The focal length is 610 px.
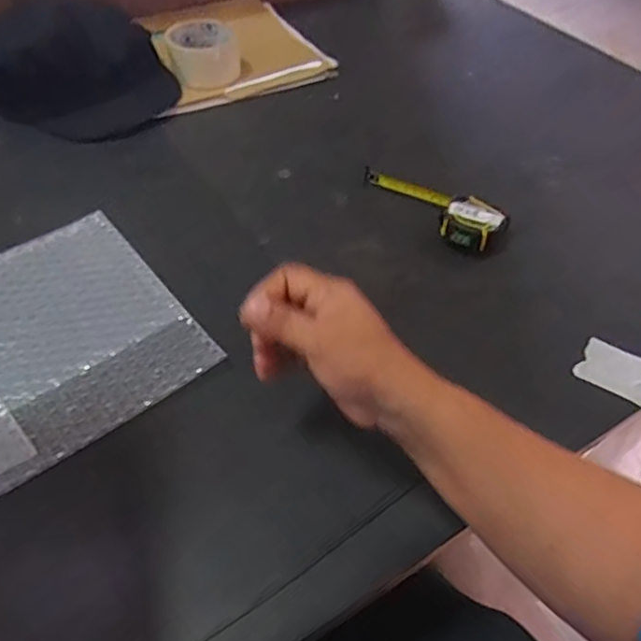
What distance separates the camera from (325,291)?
1.187ft

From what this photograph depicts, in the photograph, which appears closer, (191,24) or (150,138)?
(150,138)

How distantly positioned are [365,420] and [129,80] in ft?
1.662

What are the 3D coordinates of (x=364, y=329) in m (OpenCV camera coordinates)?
(0.025, 0.005, 0.337)

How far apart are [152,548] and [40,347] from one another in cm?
19.7

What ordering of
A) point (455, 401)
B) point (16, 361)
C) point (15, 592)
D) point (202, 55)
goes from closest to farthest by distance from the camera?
point (455, 401)
point (15, 592)
point (16, 361)
point (202, 55)

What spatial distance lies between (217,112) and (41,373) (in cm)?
32.6

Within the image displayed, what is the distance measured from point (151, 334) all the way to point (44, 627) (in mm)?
222

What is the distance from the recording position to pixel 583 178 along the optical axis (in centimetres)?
79.9

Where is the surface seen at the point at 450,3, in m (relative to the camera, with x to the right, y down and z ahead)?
(0.197, -0.478, 0.928)

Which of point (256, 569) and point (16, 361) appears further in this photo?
point (16, 361)

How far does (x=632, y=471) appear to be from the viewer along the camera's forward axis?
0.518 meters

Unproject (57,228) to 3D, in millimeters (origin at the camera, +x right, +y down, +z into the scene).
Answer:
(-253, -88, 603)

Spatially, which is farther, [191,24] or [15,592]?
[191,24]

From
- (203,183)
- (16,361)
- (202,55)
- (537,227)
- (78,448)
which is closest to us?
(78,448)

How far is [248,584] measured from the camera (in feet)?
1.282

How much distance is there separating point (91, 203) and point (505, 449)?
48.0cm

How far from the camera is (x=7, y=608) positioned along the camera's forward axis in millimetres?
377

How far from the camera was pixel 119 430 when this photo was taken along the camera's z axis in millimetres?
447

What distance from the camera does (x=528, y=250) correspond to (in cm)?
94.8

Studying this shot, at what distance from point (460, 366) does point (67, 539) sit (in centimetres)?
33.7

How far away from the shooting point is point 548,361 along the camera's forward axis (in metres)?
0.505

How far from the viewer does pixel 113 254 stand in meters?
0.566
